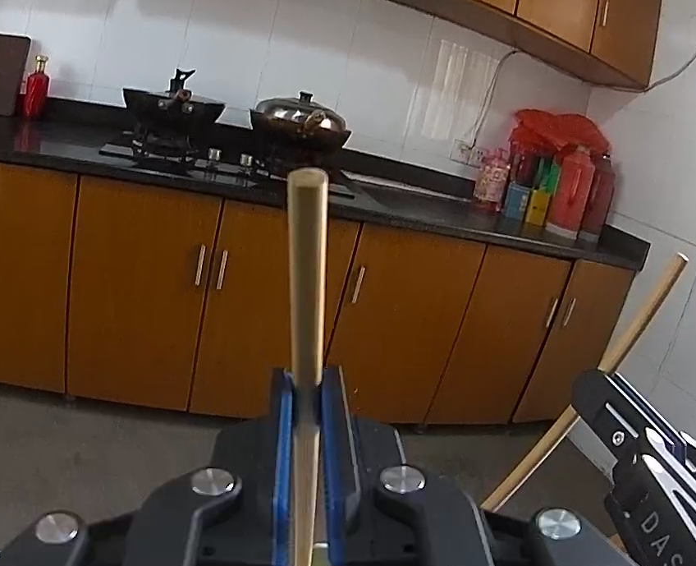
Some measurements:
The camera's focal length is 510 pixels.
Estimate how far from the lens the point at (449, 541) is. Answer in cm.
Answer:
It's roughly 6.6cm from the lens.
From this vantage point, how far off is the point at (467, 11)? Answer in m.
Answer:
Looks like 1.535m.
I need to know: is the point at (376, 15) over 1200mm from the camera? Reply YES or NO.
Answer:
YES
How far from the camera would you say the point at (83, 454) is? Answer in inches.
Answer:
Its depth is about 46.6in.
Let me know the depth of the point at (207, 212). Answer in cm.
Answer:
It's roughly 122.4cm from the lens.
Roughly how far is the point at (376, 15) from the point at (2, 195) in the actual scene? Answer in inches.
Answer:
It's about 55.4in.
